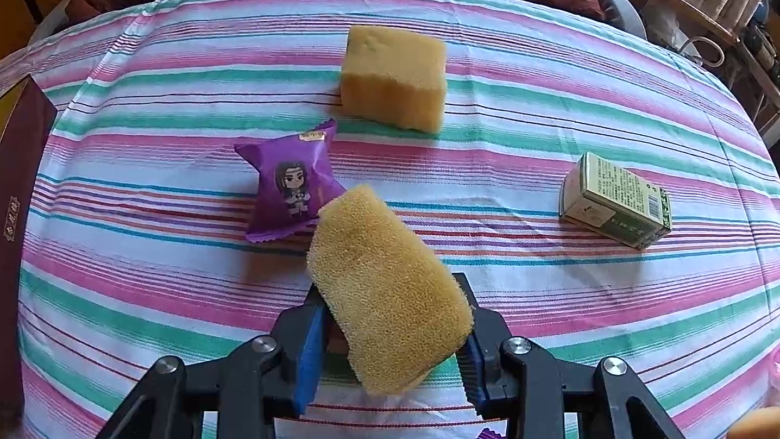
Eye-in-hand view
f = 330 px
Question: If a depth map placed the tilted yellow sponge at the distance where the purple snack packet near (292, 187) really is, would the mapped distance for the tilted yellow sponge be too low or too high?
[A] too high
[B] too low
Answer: A

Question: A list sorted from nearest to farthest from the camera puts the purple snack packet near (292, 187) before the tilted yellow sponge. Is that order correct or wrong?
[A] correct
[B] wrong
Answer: B

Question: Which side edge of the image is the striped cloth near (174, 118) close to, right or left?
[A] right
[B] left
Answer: B

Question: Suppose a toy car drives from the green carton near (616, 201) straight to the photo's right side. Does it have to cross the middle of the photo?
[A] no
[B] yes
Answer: A

